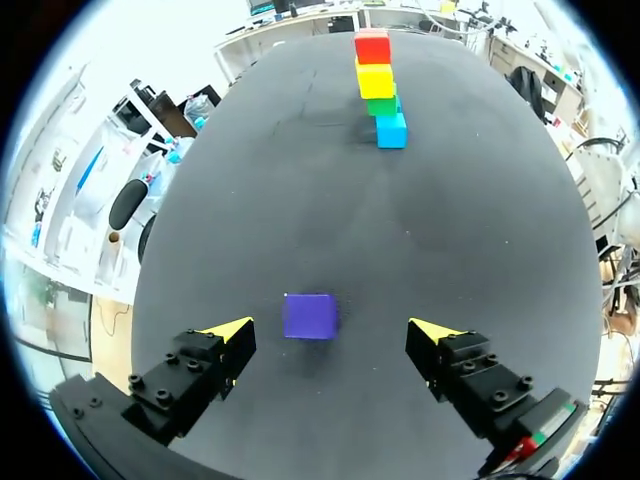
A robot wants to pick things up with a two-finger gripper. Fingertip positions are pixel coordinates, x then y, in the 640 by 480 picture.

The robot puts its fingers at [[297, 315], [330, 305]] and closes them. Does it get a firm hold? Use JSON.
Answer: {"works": false, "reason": "too_narrow"}

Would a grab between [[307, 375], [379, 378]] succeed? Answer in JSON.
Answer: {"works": false, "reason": "misses"}

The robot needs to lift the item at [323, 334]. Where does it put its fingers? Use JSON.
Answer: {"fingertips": [[282, 316], [350, 316]]}

